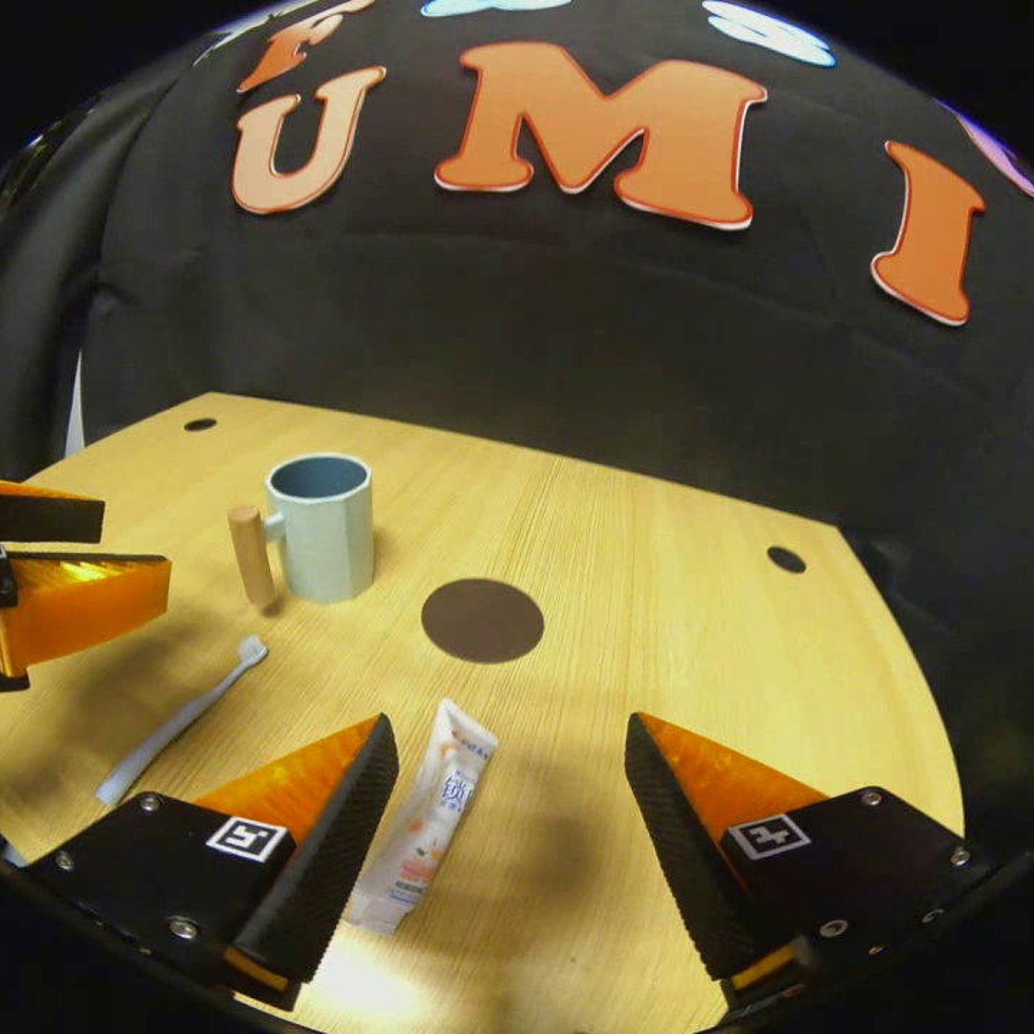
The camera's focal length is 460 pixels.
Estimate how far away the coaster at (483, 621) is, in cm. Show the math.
Real size ~ 8.7 cm
Edges: (422, 621), (543, 621)
Apparent size = 543 - 422 = 121 px
Depth = focal length * real size / apparent size = 460 * 8.7 / 121 = 33.1 cm
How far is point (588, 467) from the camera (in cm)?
57.8
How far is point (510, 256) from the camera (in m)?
0.443
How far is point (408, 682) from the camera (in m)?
0.268
